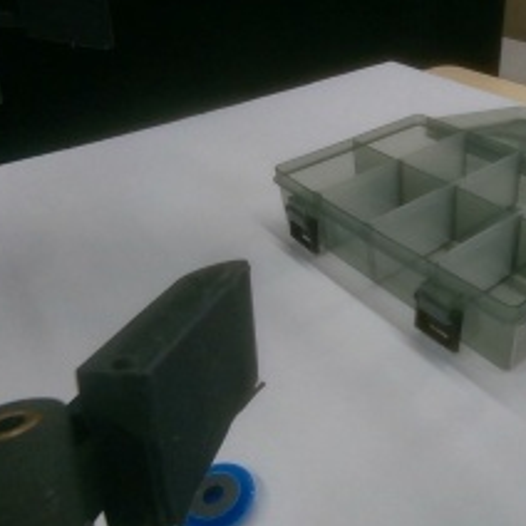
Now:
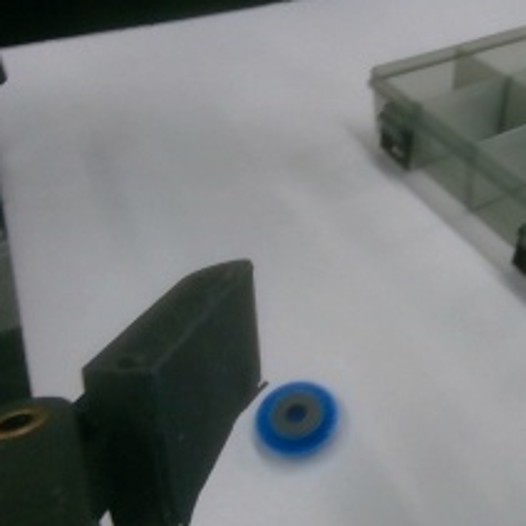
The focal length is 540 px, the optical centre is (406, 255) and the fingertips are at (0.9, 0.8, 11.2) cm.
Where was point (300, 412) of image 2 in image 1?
[217, 493]
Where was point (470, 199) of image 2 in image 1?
[374, 273]
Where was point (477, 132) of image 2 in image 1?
[374, 212]
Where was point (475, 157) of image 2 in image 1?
[370, 234]
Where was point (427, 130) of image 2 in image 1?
[328, 215]
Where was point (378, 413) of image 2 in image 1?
[295, 481]
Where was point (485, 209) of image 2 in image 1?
[388, 280]
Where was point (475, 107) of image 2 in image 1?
[372, 190]
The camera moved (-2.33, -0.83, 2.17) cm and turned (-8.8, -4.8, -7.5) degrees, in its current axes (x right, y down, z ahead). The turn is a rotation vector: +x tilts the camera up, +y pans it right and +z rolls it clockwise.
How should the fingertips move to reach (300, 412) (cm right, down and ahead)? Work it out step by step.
In image 1: (217, 493)
Lens distortion: small
With the camera's turn undone = (217, 493) rotated by (8.8, 4.8, 7.5) degrees = (252, 374)
Disparity in x = 252 - 300 = -48 px
Pixels from centre = 252 - 406 = -154 px
Depth = (focal length * move right - pixels from centre * move ahead) / disparity = (540 * (-2.33) - (-154) * 2.17) / (-48) = (-1258.2 - (-334.18)) / (-48) = -924.02 / (-48) = 19.3 cm
Right of the camera = (x - centre x) * depth / focal length = (300 - 406) * 19.3 / 540 = -3.8 cm
Down from the camera = (y - centre y) * depth / focal length = (412 - 255) * 19.3 / 540 = 5.6 cm
Offset = (right, down, depth) - fingertips = (-3.8, 5.6, 19.3) - (0.9, 0.8, 11.2) = (-4.7, 4.8, 8.1) cm
Between the fingers? no
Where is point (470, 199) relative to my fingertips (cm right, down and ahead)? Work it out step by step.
In image 1: (374, 273)
Lens distortion: small
With the camera's turn undone = (374, 273) rotated by (8.8, 4.8, 7.5) degrees = (423, 189)
Disparity in x = 423 - 470 = -47 px
Pixels from centre = 423 - 406 = 17 px
Depth = (focal length * move right - pixels from centre * move ahead) / disparity = (540 * (-2.33) - 17 * 2.17) / (-47) = (-1258.2 - 36.89) / (-47) = -1295.09 / (-47) = 27.6 cm
Right of the camera = (x - centre x) * depth / focal length = (470 - 406) * 27.6 / 540 = 3.3 cm
Down from the camera = (y - centre y) * depth / focal length = (199 - 255) * 27.6 / 540 = -2.9 cm
Offset = (right, down, depth) - fingertips = (3.3, -2.9, 27.6) - (0.9, 0.8, 11.2) = (2.4, -3.7, 16.4) cm
Between the fingers? no
